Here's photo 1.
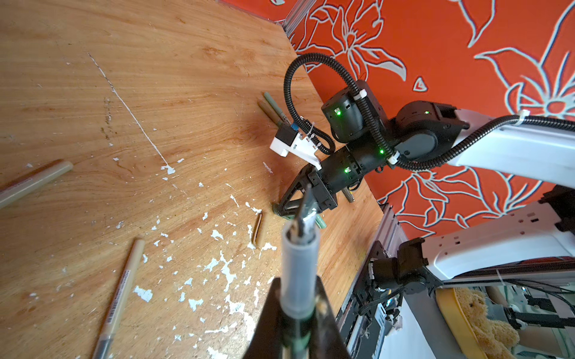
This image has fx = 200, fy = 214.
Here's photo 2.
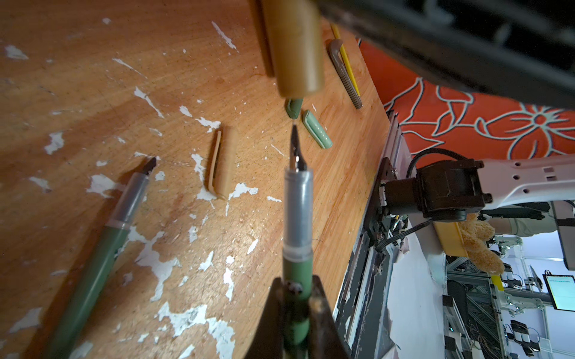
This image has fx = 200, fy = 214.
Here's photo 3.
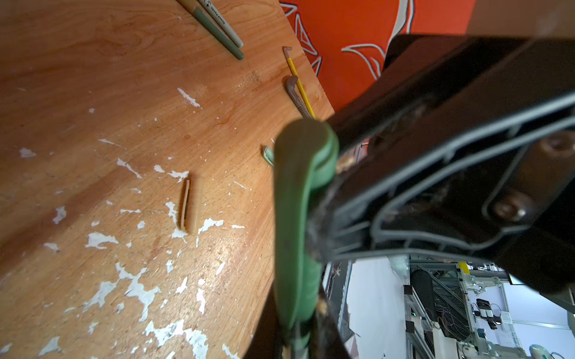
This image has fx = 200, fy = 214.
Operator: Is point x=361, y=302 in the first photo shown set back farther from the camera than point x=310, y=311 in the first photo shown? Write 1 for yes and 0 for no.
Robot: 1
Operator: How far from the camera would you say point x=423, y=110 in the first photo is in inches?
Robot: 11.1
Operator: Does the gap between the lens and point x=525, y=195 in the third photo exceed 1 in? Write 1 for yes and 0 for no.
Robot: 1
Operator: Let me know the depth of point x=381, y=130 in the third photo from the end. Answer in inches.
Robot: 11.1
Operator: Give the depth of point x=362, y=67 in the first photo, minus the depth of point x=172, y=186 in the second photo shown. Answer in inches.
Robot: 21.1
